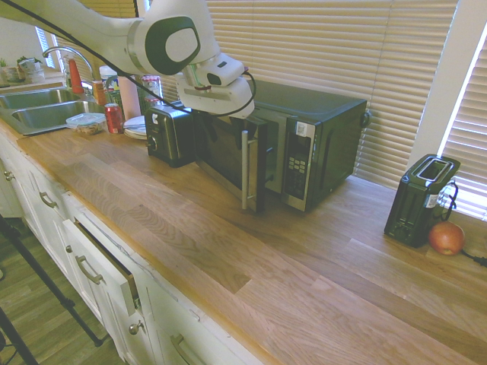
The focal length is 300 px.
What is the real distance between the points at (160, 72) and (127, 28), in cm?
8.5
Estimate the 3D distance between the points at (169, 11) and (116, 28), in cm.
9.8
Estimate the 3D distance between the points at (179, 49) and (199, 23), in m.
0.074
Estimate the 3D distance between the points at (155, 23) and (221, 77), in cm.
14.0
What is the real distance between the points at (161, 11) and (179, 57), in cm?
7.1
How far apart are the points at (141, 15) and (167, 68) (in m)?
0.096
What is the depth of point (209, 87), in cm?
60.9
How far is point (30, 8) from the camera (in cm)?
34.9
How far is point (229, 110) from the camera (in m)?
0.622
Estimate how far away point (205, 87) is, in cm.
60.8
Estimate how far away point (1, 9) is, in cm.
33.2
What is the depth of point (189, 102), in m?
0.694
